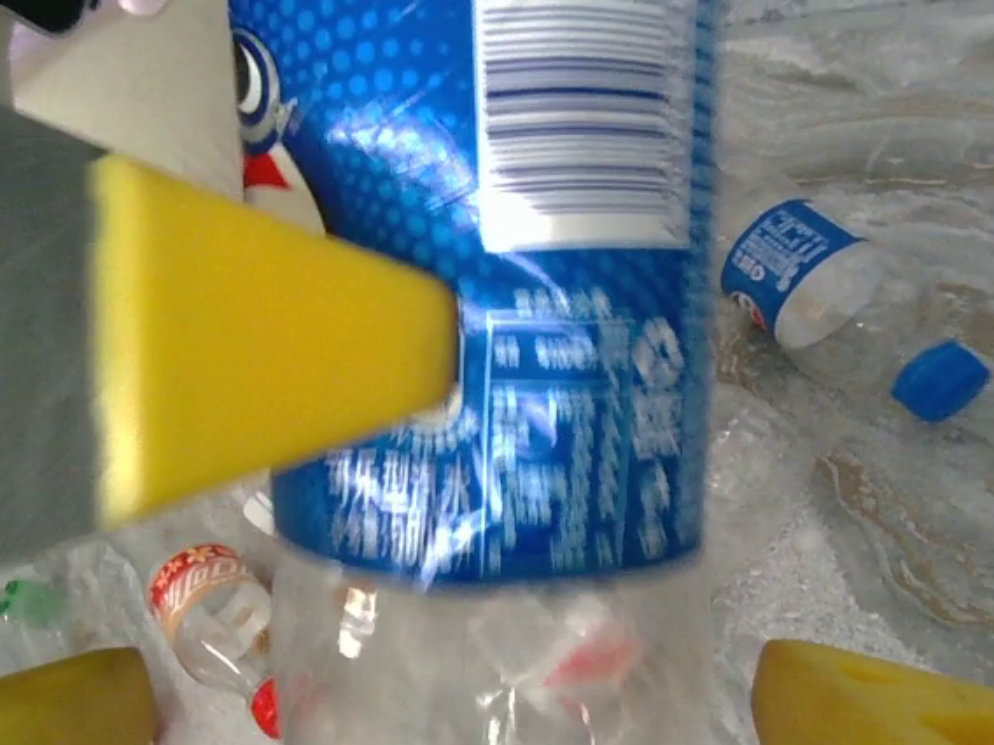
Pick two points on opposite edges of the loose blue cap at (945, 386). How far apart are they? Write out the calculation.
Physical size ≈ 2.8 cm
Edge pixels: (915, 357), (965, 406)
Size in pixels = √((965 − 915)² + (406 − 357)²) = 70 px
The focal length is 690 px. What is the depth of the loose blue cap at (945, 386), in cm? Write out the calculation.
Distance from the camera = focal length × physical size / size in pixels = 690 × 2.8 / 70 = 27.6 cm
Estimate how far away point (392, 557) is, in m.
0.082
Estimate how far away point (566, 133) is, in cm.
7.2
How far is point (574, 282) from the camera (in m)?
0.075
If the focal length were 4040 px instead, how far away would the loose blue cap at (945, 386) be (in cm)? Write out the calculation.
Distance from the camera = focal length × physical size / size in pixels = 4040 × 2.8 / 70 = 161.6 cm
